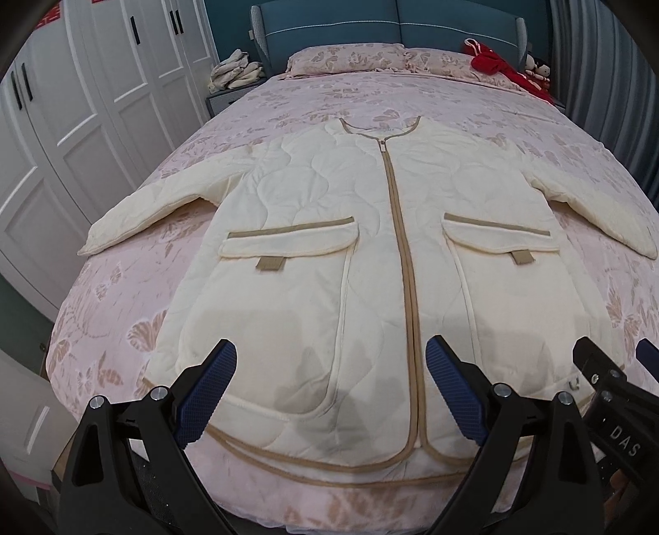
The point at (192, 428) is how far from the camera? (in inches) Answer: Estimated at 2.5 inches.
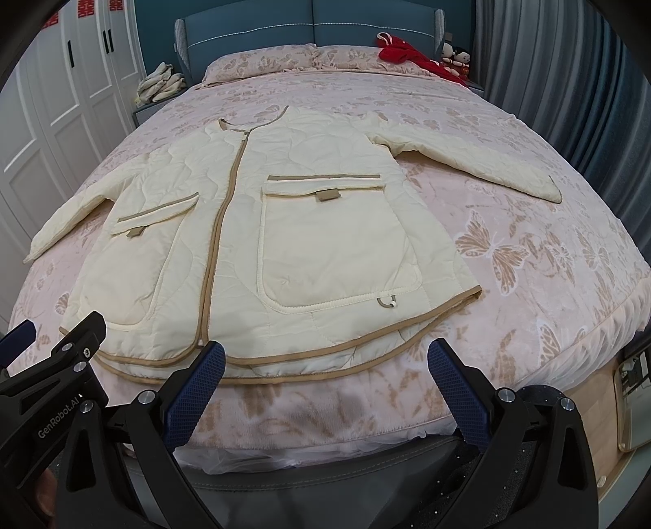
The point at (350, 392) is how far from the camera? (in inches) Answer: Estimated at 7.7 inches.
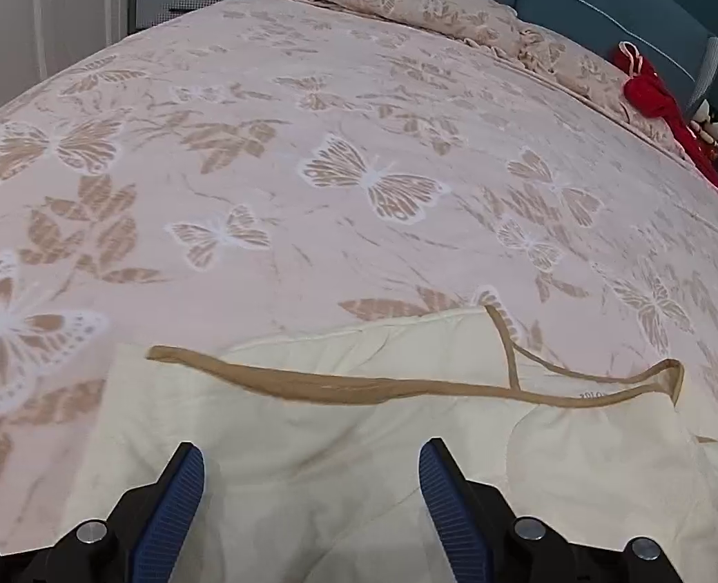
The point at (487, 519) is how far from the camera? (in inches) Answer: Estimated at 3.1 inches.
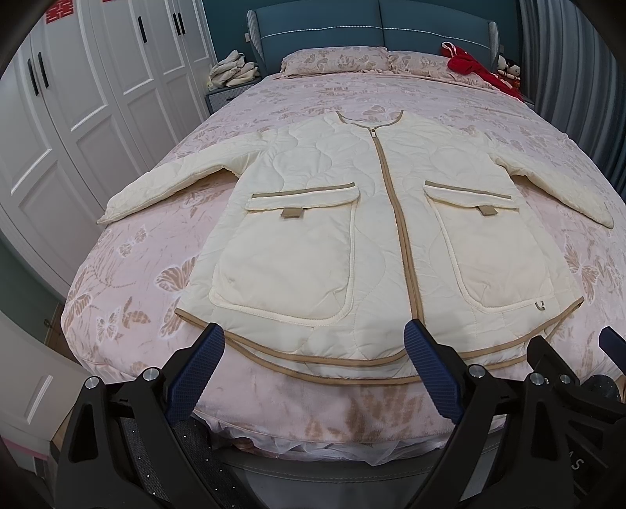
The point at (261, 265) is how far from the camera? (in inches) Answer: Estimated at 10.2 inches.
